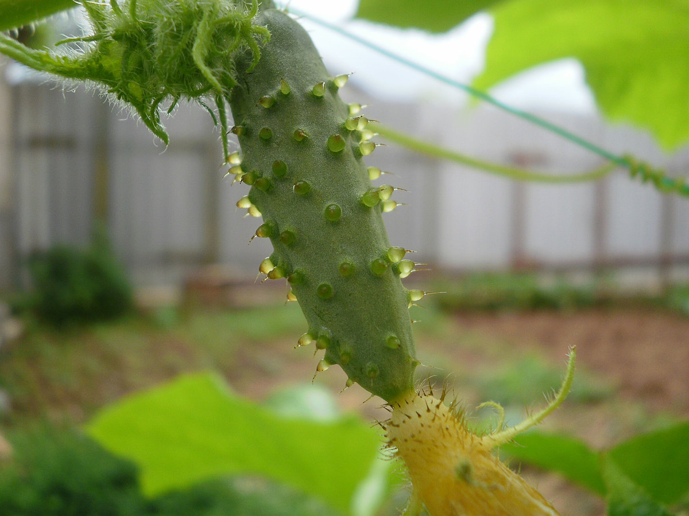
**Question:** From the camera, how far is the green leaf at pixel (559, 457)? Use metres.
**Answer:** about 0.233 m

